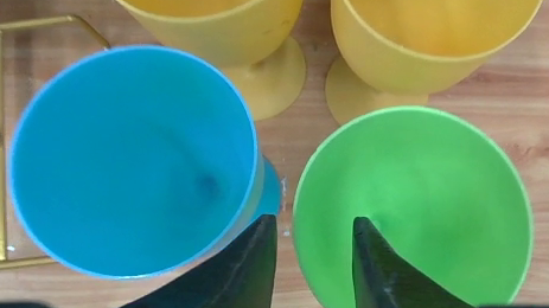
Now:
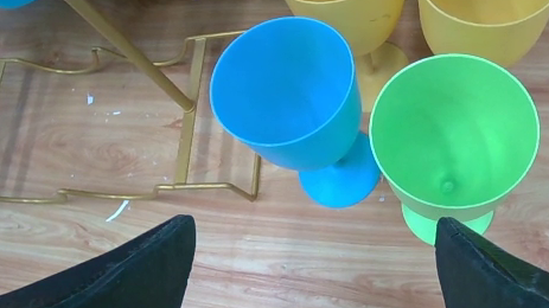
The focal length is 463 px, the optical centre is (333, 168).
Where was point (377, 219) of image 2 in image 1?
[284, 259]
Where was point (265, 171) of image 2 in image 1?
hidden
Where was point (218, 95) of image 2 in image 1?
[26, 187]
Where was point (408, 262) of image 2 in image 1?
hidden
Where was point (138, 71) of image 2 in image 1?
out of view
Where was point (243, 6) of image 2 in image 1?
out of view
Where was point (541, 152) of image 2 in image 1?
hidden
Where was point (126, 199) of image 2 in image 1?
out of view
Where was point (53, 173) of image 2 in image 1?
out of view
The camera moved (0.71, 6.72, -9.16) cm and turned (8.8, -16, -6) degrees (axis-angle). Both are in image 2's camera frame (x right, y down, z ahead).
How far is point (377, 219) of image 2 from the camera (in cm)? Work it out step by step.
In image 1: (284, 259)
Lens distortion: small
With the camera's turn undone = (284, 259) rotated by (-8.8, 16, 6) degrees = (401, 338)
Parallax in y = 338 - 219 = 119 px
Pixels from centre = 338 - 168 = 170 px
Depth = (focal length * move down - pixels from centre * move ahead) / parallax = (463 * 6.72 - 170 * (-9.16)) / 119 = (3111.36 - (-1557.2)) / 119 = 4668.56 / 119 = 39.2 cm
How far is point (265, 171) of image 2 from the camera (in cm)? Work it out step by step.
In image 1: hidden, so can't triangulate
Depth: about 42.9 cm
